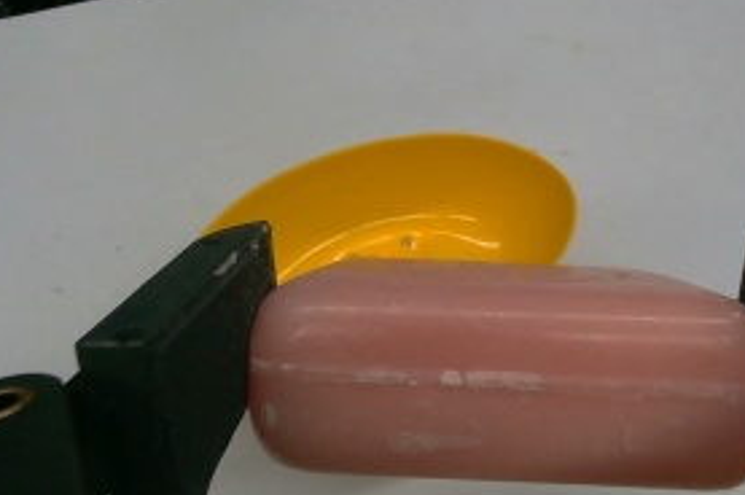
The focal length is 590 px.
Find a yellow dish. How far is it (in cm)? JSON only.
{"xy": [442, 195], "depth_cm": 21.2}
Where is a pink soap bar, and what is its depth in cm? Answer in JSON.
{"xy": [555, 375], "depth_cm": 7.4}
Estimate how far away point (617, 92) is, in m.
0.29
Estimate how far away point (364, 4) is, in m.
0.32
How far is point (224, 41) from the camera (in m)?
0.30
